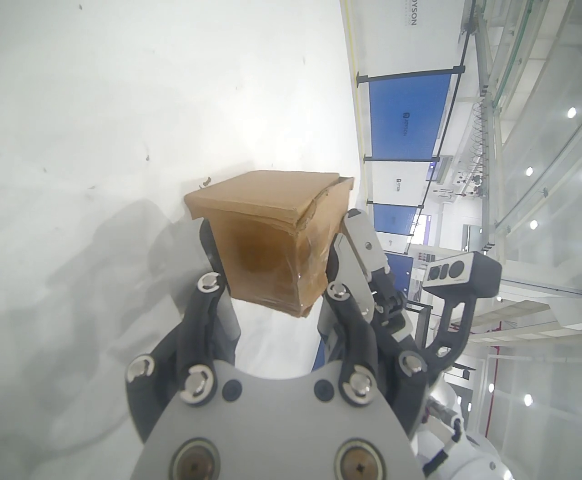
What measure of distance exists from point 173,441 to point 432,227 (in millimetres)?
6858

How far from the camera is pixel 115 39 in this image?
0.091 metres

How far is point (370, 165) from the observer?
3760 millimetres

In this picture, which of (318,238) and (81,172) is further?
(318,238)

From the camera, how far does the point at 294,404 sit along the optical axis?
0.056 meters

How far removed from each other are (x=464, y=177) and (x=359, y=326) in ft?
21.665

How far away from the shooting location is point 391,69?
242.2 cm

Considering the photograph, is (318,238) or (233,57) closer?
(318,238)

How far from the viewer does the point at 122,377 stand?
0.121m

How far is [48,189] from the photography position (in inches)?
3.22

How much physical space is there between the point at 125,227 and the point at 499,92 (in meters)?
5.884

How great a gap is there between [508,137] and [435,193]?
1846mm

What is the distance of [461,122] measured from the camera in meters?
4.009

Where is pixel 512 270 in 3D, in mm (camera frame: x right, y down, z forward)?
(4730, 623, 4160)

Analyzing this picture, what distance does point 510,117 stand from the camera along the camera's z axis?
383.2 cm

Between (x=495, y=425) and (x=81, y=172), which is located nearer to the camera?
(x=81, y=172)

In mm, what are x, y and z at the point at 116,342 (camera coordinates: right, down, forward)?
(-92, 57, 116)

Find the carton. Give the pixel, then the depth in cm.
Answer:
(268, 227), 11.2 cm
